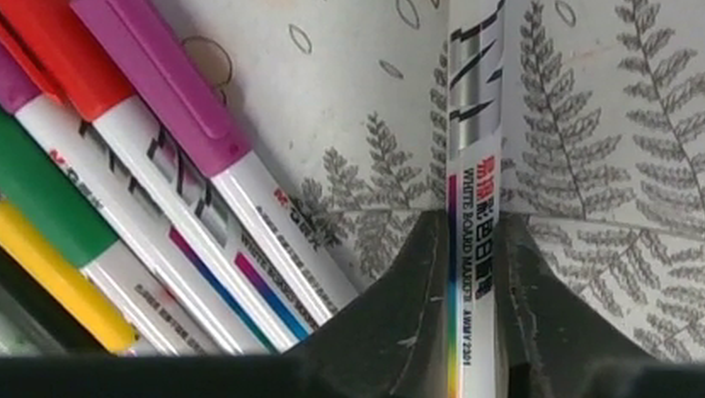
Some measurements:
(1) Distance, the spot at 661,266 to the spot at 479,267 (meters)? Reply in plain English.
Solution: Between the spot at 661,266 and the spot at 479,267, the distance is 0.038 m.
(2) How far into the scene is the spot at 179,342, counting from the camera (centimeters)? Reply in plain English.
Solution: The spot at 179,342 sits 17.3 cm from the camera.
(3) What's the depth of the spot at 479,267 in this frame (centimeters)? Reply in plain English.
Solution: The camera is separated from the spot at 479,267 by 14.4 cm.
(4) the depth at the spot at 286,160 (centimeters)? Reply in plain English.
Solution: In camera coordinates, the spot at 286,160 has a depth of 15.6 cm.
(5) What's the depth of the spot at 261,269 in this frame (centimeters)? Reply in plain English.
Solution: Seen from the camera, the spot at 261,269 lies at a depth of 16.3 cm.
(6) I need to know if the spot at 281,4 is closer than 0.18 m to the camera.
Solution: Yes
